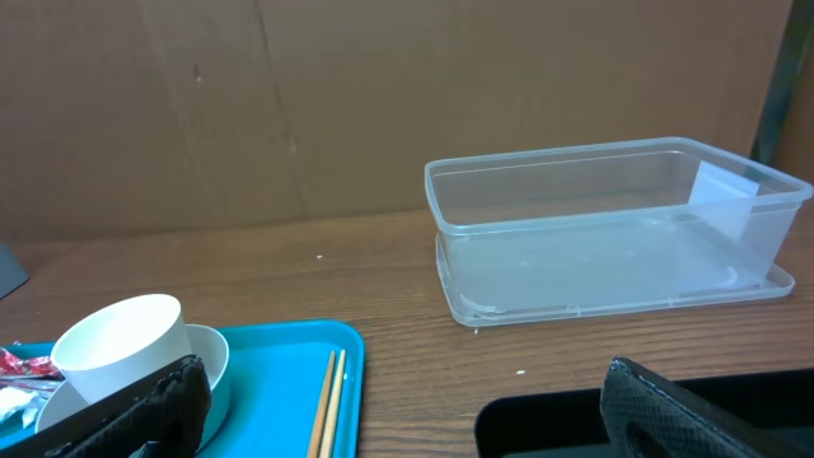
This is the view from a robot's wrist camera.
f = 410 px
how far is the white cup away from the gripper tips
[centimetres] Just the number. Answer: 24.0
